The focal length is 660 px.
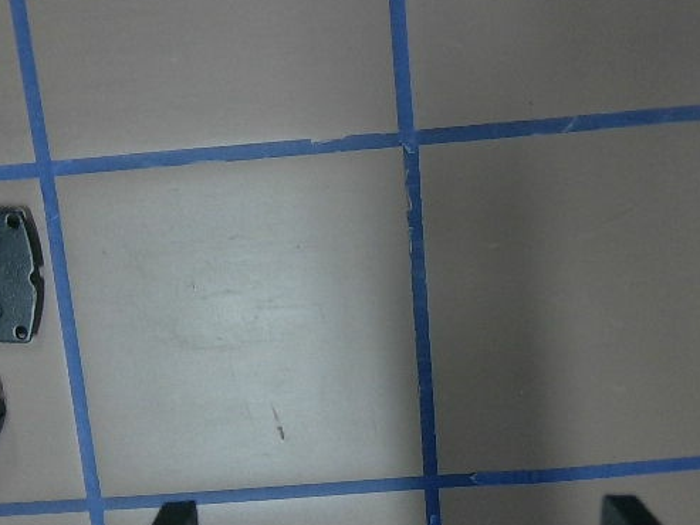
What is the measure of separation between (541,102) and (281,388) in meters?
0.257

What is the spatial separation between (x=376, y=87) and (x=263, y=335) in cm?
18.2

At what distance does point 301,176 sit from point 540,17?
0.594ft

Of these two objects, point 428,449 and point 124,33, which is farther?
point 428,449

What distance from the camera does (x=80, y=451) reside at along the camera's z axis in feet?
1.524

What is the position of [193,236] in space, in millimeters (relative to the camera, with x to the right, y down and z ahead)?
(-105, -18, 442)

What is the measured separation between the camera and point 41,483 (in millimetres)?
468

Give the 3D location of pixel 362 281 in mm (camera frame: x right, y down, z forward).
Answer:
(9, 13, 445)

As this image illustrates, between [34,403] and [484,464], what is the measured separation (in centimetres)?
32.0

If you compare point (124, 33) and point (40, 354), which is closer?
point (124, 33)

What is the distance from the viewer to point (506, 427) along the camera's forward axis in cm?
45.8

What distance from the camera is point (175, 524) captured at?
131mm

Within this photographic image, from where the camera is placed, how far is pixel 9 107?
431mm

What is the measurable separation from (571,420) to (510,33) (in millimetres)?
263

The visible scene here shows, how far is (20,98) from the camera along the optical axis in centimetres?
43.0

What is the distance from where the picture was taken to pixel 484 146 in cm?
43.1

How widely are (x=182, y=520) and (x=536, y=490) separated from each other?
386 millimetres

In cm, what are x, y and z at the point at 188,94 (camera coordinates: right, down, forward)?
(-10.5, -10.9, 42.8)

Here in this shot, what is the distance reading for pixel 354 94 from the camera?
0.427 m

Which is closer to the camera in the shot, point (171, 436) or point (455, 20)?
point (455, 20)

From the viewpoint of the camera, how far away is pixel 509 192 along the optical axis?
43.5cm
